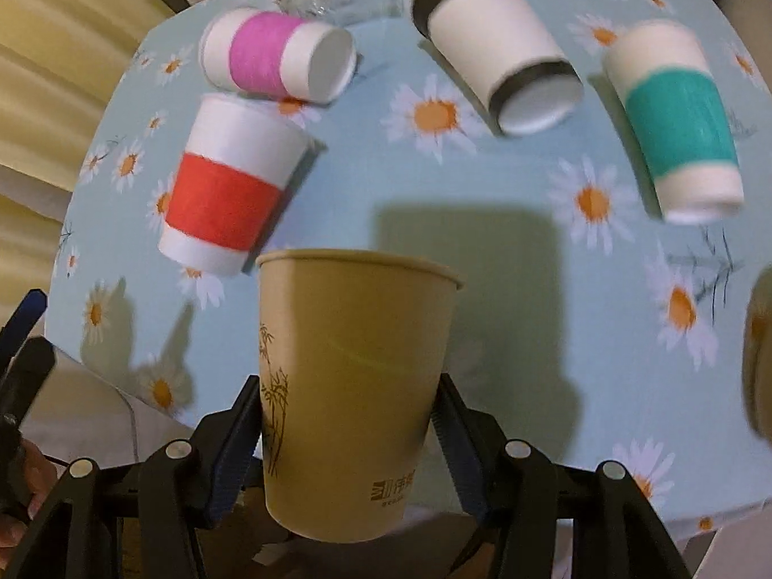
<question>From this photo, how wide is the tan paper cup located at 350,391 in cm?</question>
<answer>About 5.2cm</answer>
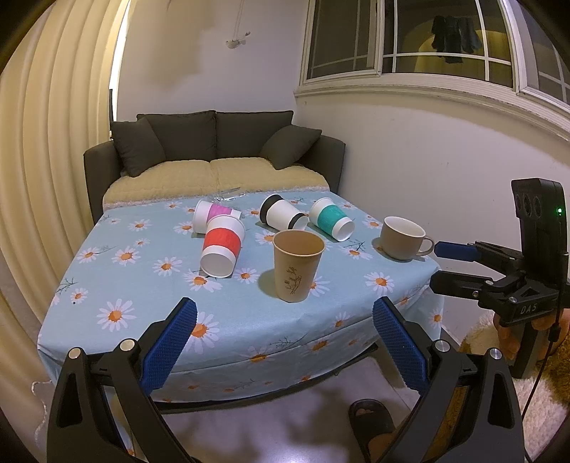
<question>From this photo, how wide is the brown paper cup located at 297,265 in cm?</question>
<answer>About 5.7cm</answer>
